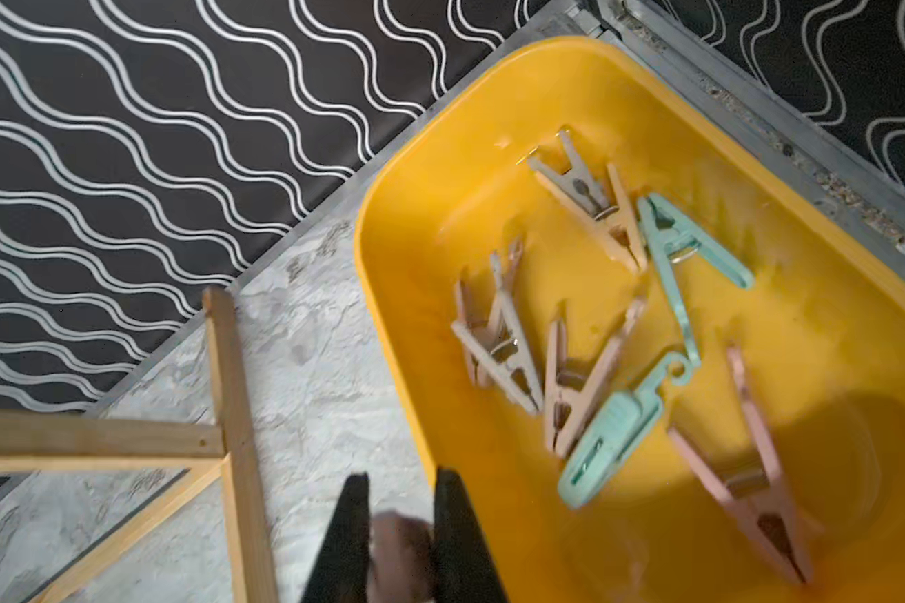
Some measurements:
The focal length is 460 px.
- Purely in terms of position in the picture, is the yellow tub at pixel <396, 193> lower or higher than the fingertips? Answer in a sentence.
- The yellow tub at pixel <396, 193> is higher in the picture.
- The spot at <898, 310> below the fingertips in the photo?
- No.
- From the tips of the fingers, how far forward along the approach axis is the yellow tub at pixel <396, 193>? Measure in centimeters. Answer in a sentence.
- Only counting the approach direction, the yellow tub at pixel <396, 193> is forward of the fingertip plane by 19.4 centimeters.
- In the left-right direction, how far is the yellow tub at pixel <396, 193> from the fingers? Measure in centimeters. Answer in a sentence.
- In the left-right direction, the yellow tub at pixel <396, 193> is displaced from the claw by 1.1 centimeters left.
